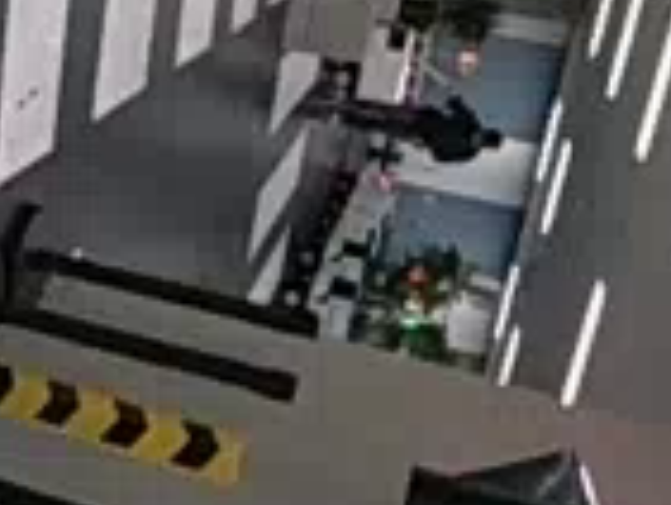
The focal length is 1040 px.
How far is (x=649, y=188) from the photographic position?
835.2 centimetres

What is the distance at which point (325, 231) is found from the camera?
1139.7 cm

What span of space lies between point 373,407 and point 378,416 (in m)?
0.053

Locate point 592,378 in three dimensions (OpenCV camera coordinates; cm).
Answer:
(189.9, 94.0, 864.1)

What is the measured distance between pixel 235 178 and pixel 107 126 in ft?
8.847

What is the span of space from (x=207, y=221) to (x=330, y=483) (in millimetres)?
3113

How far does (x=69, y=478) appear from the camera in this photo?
9.045 feet

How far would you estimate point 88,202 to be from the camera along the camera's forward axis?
3.501 metres

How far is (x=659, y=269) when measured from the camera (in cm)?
758.6

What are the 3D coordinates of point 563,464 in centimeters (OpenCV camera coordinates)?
(40.7, 38.8, 209.9)

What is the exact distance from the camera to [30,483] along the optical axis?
2.771 metres

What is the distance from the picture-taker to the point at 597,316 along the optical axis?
9.187 m

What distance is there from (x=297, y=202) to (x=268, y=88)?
282.9cm

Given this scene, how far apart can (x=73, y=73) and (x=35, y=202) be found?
41.3 centimetres

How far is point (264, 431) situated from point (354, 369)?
0.486 meters

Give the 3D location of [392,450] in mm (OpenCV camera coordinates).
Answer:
(132, 514, 2870)

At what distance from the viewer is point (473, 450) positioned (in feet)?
9.714

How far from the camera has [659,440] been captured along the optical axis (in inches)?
126.14
